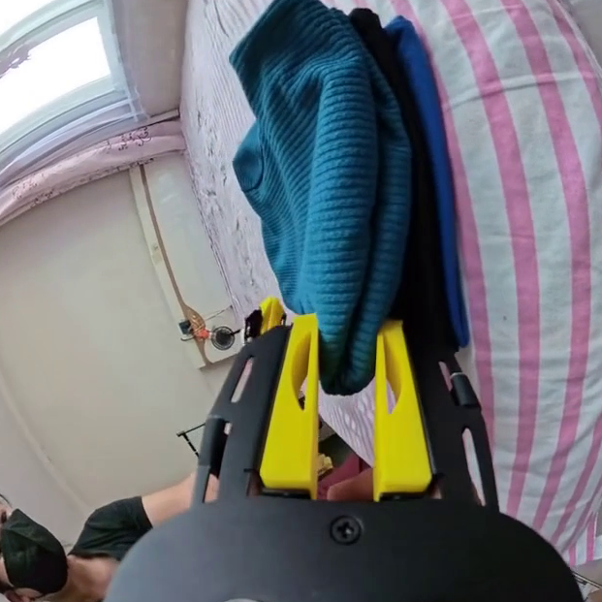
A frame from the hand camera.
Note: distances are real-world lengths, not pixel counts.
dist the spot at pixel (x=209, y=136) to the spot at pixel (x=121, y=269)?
About 158.9 centimeters
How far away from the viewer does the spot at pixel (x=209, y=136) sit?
About 93.8 centimeters
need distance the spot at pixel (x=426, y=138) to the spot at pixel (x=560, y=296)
About 12.3 centimeters
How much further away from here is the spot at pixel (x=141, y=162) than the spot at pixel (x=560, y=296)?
About 172.7 centimeters
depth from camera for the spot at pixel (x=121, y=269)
About 201.2 centimeters
